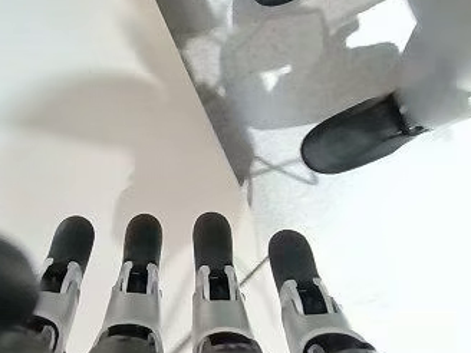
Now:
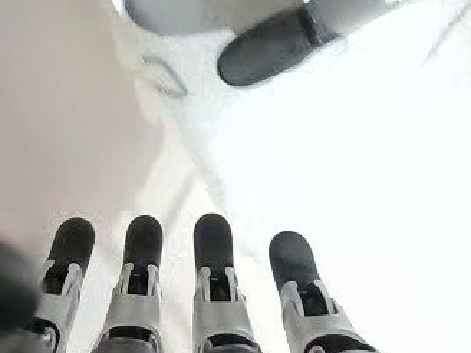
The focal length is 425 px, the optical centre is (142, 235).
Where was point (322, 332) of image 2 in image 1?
on the gripper
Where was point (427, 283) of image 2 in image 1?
out of view
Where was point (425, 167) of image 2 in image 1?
out of view
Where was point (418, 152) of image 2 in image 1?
out of view
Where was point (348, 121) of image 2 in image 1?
[446, 215]
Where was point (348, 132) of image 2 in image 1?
[446, 227]
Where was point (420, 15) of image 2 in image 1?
out of view
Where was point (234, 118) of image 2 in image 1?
[316, 203]
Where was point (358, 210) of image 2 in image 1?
[458, 315]
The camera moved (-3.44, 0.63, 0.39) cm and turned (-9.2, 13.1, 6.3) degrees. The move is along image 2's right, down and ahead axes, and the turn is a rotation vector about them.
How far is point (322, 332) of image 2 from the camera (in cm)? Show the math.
Match in image 1: it moves with the camera, so can't triangulate
Depth by eye ≈ 9.1 cm
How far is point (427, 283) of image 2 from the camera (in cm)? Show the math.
Match in image 1: out of view, so can't triangulate
Depth by eye ≈ 52.1 cm
